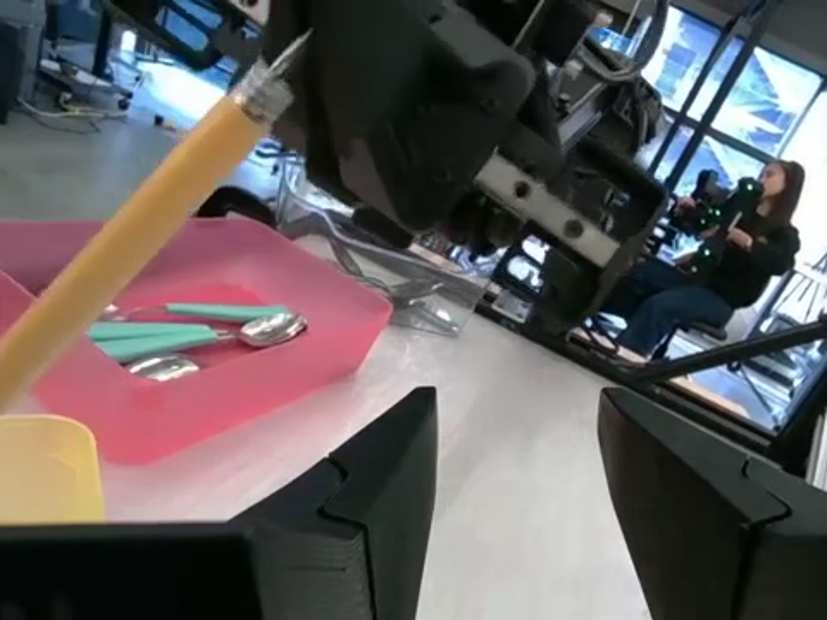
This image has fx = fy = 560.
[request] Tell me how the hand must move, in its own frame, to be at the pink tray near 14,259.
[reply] Shift 31.2 cm to the left, 3.5 cm down and 26.0 cm forward.
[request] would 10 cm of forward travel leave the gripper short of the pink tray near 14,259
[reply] yes
